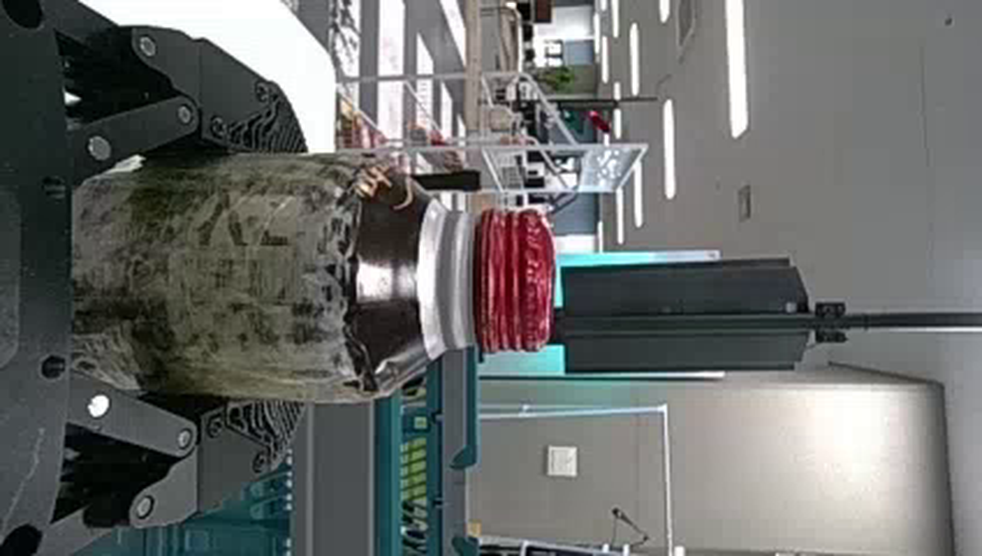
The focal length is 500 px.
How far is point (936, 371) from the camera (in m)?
2.08
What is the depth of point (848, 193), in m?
2.73
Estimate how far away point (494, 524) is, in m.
2.25
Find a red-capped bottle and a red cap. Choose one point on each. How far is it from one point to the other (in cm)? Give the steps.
Red-capped bottle: pixel (237, 272), depth ≈ 11.6 cm
Red cap: pixel (517, 281), depth ≈ 13.4 cm
Difference in the image plane ≈ 6.6 cm
Depth difference = 13.4 - 11.6 = 1.8 cm
Straight-line distance = √(difference in the image plane² + depth difference²) = √(6.6² + 1.8²) = 6.8 cm
